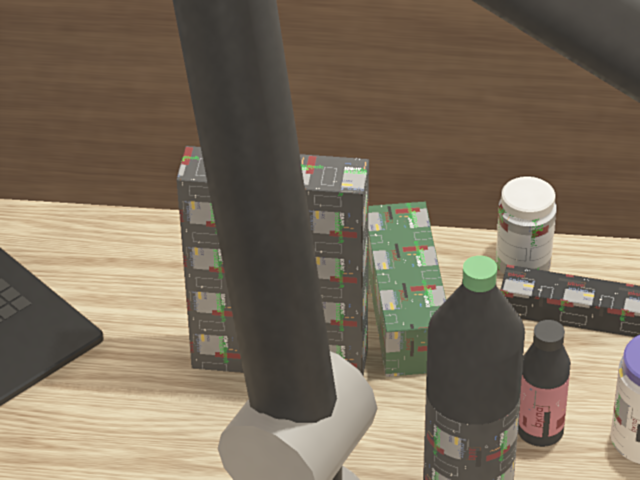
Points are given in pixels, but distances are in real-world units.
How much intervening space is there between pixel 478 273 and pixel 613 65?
43.2cm

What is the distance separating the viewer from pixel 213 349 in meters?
2.12

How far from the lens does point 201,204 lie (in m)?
1.98

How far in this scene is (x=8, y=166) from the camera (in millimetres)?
2716

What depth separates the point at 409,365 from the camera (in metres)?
2.12

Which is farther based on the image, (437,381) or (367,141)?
(367,141)

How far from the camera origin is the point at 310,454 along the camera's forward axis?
1.82 meters

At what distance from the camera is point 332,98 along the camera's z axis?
2.58m

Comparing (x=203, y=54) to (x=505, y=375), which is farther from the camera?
(x=505, y=375)

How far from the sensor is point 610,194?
2635 millimetres

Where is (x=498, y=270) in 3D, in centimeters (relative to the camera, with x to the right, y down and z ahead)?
(19.6, 3.3, 224.7)

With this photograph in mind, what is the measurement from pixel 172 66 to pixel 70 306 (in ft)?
1.58

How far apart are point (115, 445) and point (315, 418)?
316 mm

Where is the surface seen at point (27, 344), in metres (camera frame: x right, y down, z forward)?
(-0.308, 0.110, 2.155)

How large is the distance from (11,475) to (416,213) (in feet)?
1.71

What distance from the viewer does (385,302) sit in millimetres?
2116

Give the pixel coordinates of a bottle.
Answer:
(473, 381)

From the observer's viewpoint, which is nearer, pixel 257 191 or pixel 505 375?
pixel 257 191
